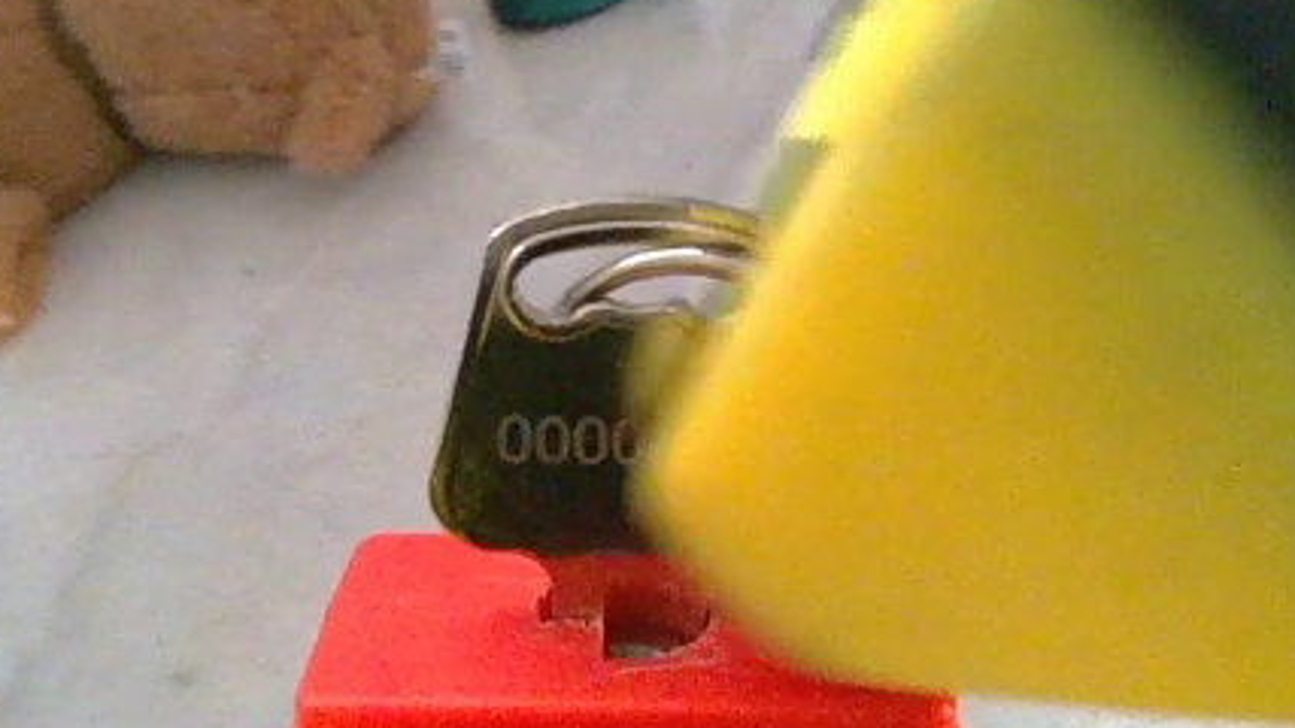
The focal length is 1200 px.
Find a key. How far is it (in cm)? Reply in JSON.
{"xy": [544, 441], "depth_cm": 6.8}
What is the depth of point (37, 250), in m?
0.447
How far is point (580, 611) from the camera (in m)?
0.073
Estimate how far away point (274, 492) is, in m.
0.350
